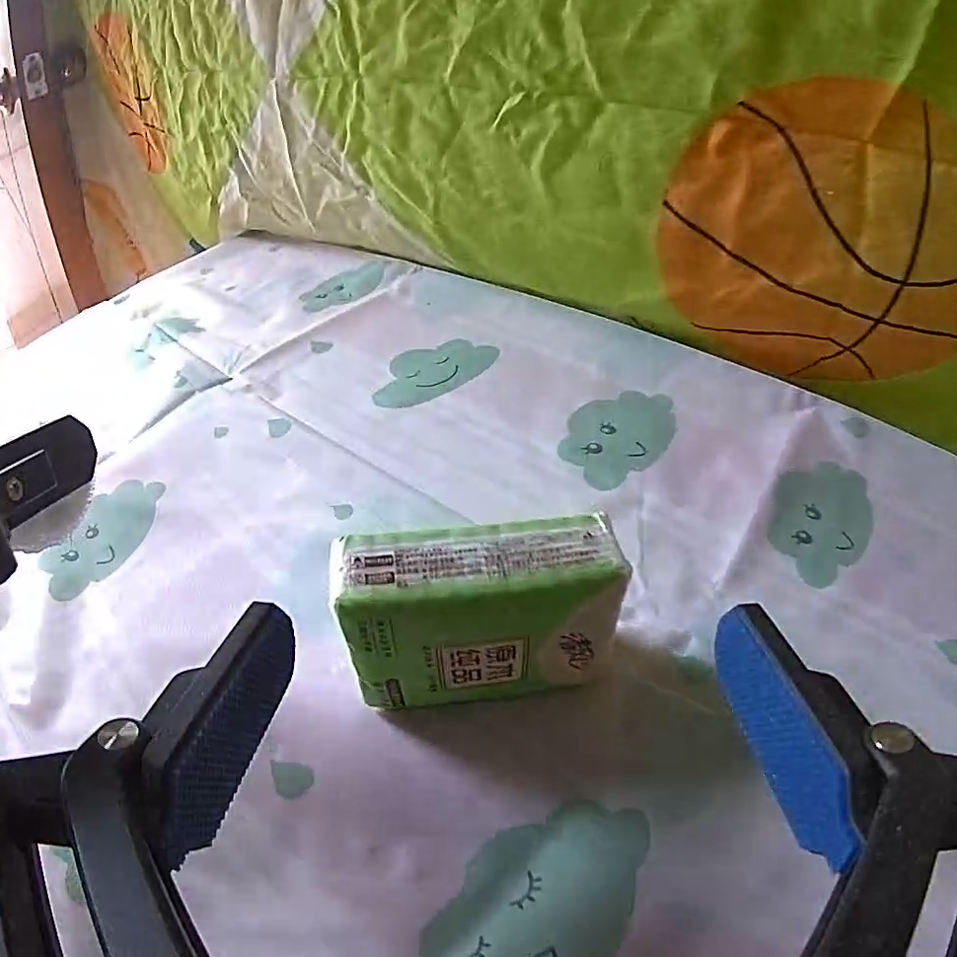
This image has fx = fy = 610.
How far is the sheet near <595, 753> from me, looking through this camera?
5.8 inches from the camera.

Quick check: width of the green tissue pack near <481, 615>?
About 2.6 inches, judging by the image.

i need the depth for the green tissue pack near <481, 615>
Somewhere near 5.2 inches.

